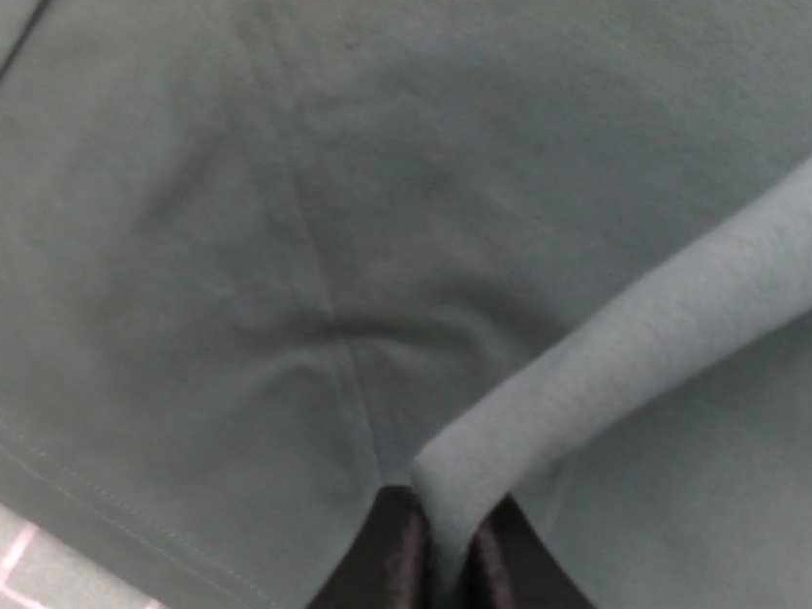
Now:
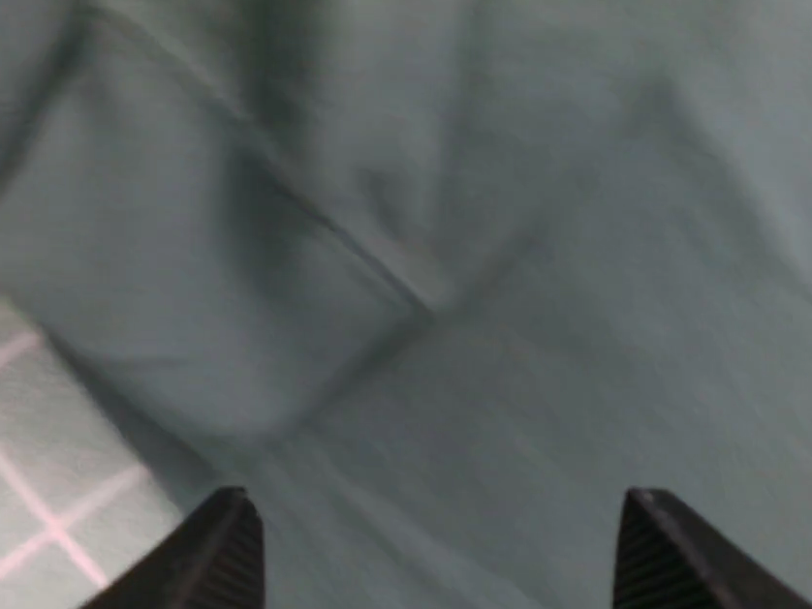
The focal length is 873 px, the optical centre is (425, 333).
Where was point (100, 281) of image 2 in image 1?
out of view
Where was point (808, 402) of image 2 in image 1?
out of view
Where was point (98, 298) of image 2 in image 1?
out of view
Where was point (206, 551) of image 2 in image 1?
on the gripper
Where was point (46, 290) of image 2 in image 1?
out of view
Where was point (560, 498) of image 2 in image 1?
out of view
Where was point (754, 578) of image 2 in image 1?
on the gripper
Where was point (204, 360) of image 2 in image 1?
out of view
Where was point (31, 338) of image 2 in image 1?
out of view
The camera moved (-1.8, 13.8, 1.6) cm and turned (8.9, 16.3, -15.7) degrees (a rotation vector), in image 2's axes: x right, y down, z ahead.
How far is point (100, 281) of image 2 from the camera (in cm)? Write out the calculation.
In image 1: out of view, so can't triangulate
Depth by eye ≈ 19.5 cm
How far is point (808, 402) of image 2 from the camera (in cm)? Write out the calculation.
In image 1: out of view, so can't triangulate
Depth by eye ≈ 22.3 cm
